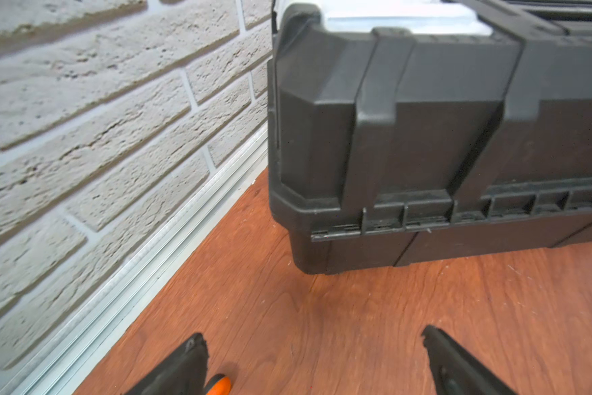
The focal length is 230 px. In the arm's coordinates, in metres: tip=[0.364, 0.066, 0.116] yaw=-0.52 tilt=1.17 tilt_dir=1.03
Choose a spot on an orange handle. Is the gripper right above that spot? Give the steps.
Orange handle: at (217, 390)
Where the gripper would land: (310, 374)
Gap right in the picture ≈ -0.066 m
Gap up in the picture ≈ -0.011 m
Picture right, in the arm's axes = (cos(yaw), sin(yaw)) = (cos(-0.52), sin(-0.52)) = (0.868, -0.497)
Picture up, in the arm's axes = (-sin(yaw), cos(yaw)) = (0.497, 0.868)
Move = gap right × picture right + gap up × picture up = -0.066 × (0.868, -0.497) + (-0.011) × (0.497, 0.868) = (-0.063, 0.023) m
Goal = tip + move = (0.364, 0.066) + (-0.063, 0.023) = (0.301, 0.089) m
Length of the move = √((-0.063)² + 0.023²) = 0.067 m
Lined up (within 0.02 m)? 0.067 ≥ 0.02, so no
